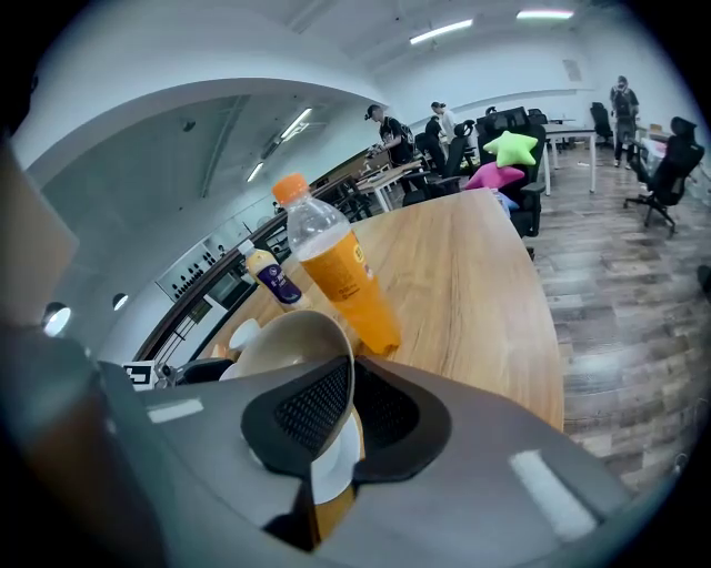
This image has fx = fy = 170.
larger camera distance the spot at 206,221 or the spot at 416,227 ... spot at 206,221
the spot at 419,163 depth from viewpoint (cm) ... 183.4
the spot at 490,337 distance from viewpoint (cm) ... 17.2
